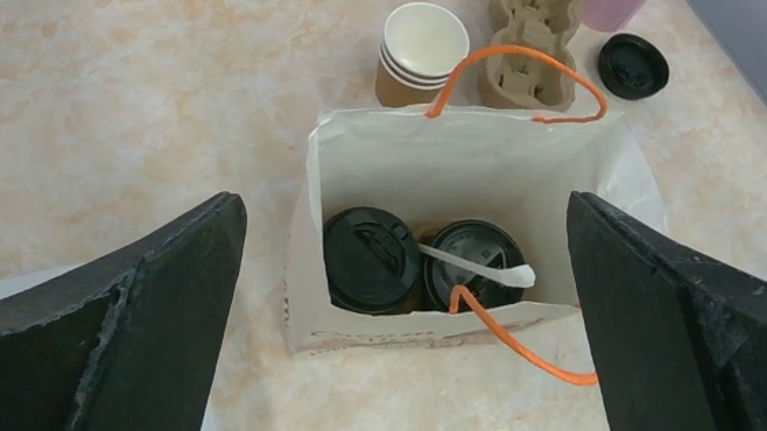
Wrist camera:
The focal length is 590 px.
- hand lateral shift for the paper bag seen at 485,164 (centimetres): right: 6.3
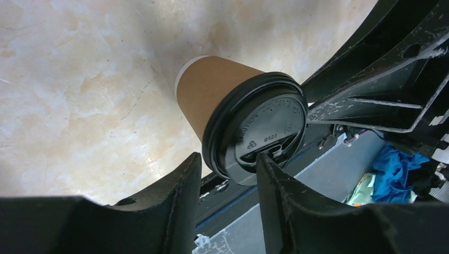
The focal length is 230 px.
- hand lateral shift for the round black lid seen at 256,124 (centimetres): right: 1.8
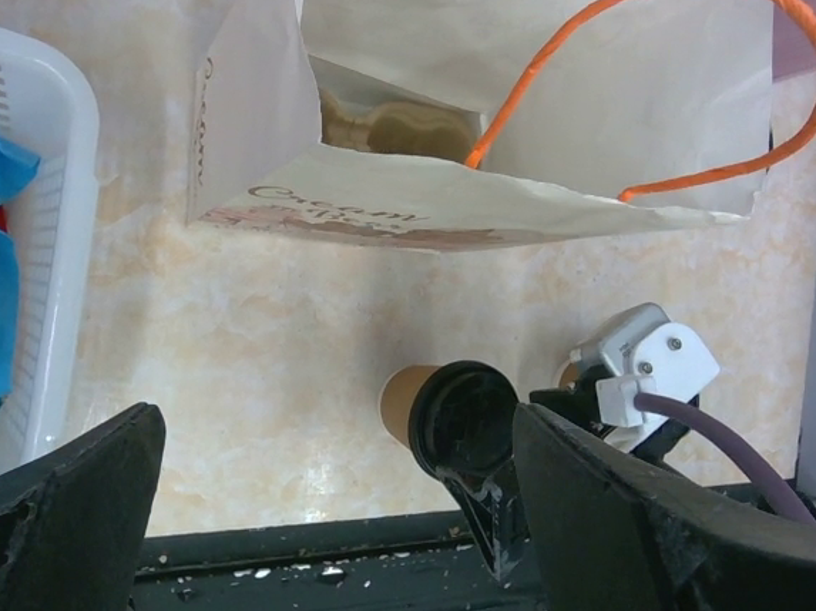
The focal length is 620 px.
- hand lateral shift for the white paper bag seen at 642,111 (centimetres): right: 16.2
